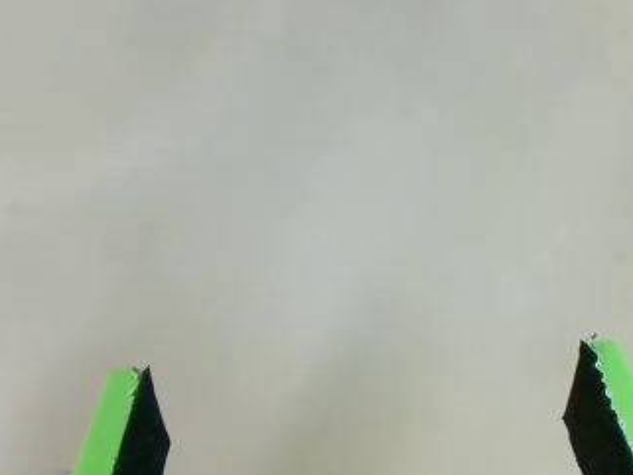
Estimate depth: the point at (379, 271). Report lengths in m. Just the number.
0.292
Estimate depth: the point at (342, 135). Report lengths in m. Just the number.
0.290
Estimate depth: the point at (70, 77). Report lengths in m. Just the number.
0.266
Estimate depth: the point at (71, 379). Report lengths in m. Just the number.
0.263
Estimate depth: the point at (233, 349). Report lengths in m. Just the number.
0.278
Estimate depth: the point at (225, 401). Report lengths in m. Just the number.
0.276
